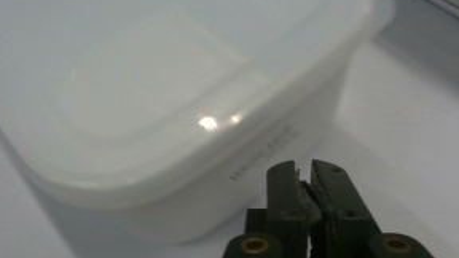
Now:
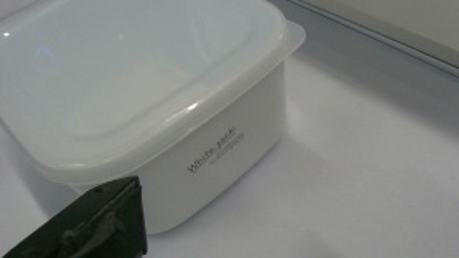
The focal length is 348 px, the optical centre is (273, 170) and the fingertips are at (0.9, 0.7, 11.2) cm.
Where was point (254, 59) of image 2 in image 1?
[331, 41]
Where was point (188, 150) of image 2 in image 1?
[236, 157]
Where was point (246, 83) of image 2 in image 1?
[318, 75]
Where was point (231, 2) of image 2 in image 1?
out of view
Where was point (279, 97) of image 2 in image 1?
[341, 85]
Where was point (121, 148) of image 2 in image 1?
[152, 165]
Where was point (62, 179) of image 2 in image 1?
[67, 199]
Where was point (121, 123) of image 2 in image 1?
[150, 124]
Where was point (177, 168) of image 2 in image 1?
[220, 177]
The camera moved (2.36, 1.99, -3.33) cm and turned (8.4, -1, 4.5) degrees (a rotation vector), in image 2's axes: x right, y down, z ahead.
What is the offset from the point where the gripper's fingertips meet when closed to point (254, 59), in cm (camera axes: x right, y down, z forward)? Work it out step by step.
Same point in image 1: (331, 41)
Lens distortion: small
Without the rotation = (331, 41) rotated by (-8.4, 1, -4.5) degrees = (327, 92)
Disparity in x = 327 - 254 = 73 px
Pixels from centre = 327 - 273 = 54 px
Depth = (focal length * move right - pixels from centre * move ahead) / disparity = (348 * 2.36 - 54 * (-3.33)) / 73 = (821.28 - (-179.82)) / 73 = 1001.1 / 73 = 13.7 cm
Right of the camera = (x - centre x) * depth / focal length = (254 - 273) * 13.7 / 348 = -0.7 cm
Down from the camera = (y - centre y) * depth / focal length = (59 - 170) * 13.7 / 348 = -4.4 cm
From the fingertips = (right, down, depth) - fingertips = (-0.7, -4.4, 13.7) - (0.9, 0.7, 11.2) = (-1.6, -5.1, 2.5) cm
Between the fingers? no
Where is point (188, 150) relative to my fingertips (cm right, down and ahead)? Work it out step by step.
Same point in image 1: (236, 157)
Lens distortion: small
Without the rotation = (236, 157) rotated by (-8.4, 1, -4.5) degrees = (243, 211)
Disparity in y = 211 - 150 = 61 px
Pixels from centre = 211 - 170 = 41 px
Depth = (focal length * move down - pixels from centre * move ahead) / disparity = (348 * 1.99 - 41 * (-3.33)) / 61 = (692.52 - (-136.53)) / 61 = 829.05 / 61 = 13.6 cm
Right of the camera = (x - centre x) * depth / focal length = (188 - 273) * 13.6 / 348 = -3.3 cm
Down from the camera = (y - centre y) * depth / focal length = (150 - 170) * 13.6 / 348 = -0.8 cm
From the fingertips = (right, down, depth) - fingertips = (-3.3, -0.8, 13.6) - (0.9, 0.7, 11.2) = (-4.2, -1.5, 2.4) cm
Between the fingers? no
